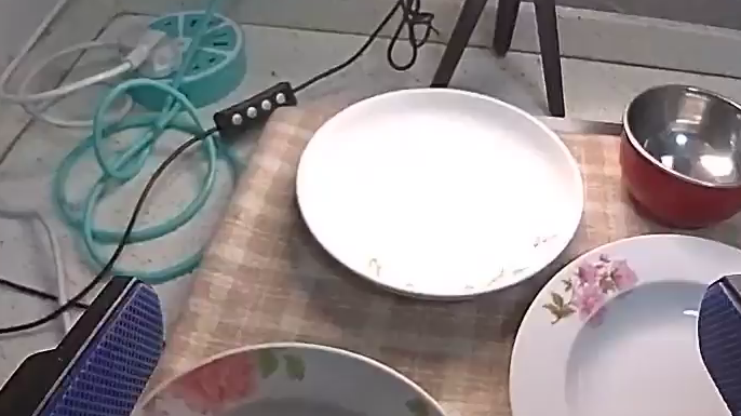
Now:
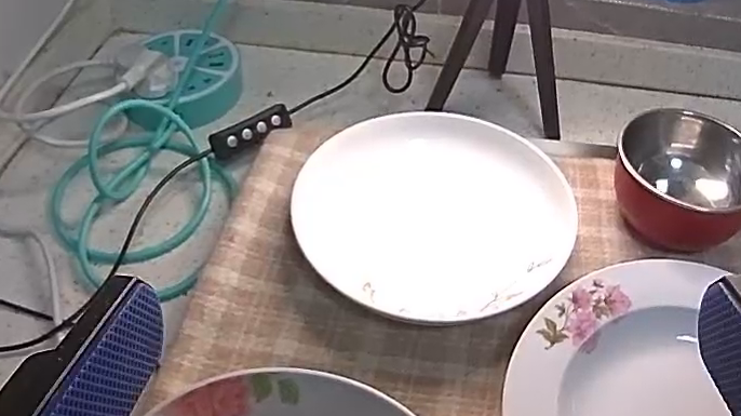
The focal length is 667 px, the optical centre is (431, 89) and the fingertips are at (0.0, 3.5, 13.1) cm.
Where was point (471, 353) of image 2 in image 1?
[478, 328]
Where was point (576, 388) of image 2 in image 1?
[583, 362]
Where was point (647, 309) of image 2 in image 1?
[653, 284]
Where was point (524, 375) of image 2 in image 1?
[531, 350]
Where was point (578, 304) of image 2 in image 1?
[584, 278]
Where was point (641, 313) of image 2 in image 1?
[647, 288]
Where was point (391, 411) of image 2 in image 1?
[398, 386]
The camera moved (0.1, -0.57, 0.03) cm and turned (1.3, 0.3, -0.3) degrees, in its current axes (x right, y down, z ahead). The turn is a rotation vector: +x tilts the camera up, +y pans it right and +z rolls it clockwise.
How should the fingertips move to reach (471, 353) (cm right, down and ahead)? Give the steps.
Match in image 1: (478, 328)
Lens distortion: too large to triangulate
Depth ≈ 34.1 cm
Right of the camera ≈ 2.2 cm
Down from the camera ≈ 14.3 cm
From the fingertips = (right, down, depth) - fingertips = (2.2, 14.3, 34.1) - (0.0, 3.5, 13.1) = (2.2, 10.8, 21.0) cm
Between the fingers? no
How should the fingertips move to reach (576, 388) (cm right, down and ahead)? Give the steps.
Match in image 1: (583, 362)
Lens distortion: too large to triangulate
Depth ≈ 31.8 cm
Right of the camera ≈ 7.6 cm
Down from the camera ≈ 15.6 cm
From the fingertips = (right, down, depth) - fingertips = (7.6, 15.6, 31.8) - (0.0, 3.5, 13.1) = (7.6, 12.1, 18.7) cm
Between the fingers? no
